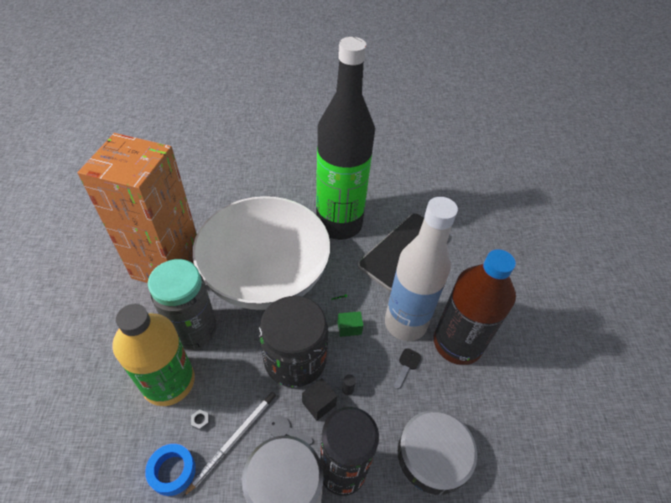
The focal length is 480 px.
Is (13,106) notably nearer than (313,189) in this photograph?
No

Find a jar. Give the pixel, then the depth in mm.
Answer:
(293, 340), 536 mm

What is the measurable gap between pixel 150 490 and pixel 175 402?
97mm

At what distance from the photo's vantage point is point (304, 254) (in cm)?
71.0

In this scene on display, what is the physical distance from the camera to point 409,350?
63.7 cm

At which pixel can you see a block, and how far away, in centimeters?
(350, 324), 63.2 centimeters

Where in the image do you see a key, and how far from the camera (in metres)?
(285, 429), 0.565 metres

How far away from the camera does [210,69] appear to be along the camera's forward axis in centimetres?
103.0

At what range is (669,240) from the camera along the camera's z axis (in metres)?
0.782

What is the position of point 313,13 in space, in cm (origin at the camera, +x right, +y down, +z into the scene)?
(-5.6, -59.5, 120.1)

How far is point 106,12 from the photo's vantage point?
1.161 m

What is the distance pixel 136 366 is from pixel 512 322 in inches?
19.21

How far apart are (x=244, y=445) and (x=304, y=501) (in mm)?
154

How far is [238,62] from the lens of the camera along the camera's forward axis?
105.0cm

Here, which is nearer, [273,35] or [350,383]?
[350,383]

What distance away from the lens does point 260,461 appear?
0.442 meters

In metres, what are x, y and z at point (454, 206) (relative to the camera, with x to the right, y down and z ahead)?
(0.120, -0.046, 0.486)

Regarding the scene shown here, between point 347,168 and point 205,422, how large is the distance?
0.361 meters

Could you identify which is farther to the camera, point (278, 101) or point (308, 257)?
point (278, 101)

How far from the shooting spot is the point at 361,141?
60.8 cm
